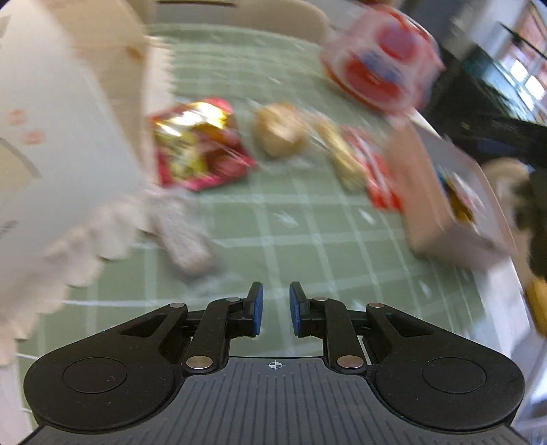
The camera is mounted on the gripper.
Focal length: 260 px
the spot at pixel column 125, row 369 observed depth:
2 in
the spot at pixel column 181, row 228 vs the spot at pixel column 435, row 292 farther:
The spot at pixel column 435, row 292
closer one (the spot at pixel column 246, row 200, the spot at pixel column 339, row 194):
The spot at pixel column 246, row 200
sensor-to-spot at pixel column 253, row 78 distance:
15 in
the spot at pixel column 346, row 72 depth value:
16 in
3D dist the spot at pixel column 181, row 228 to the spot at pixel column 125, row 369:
6 in
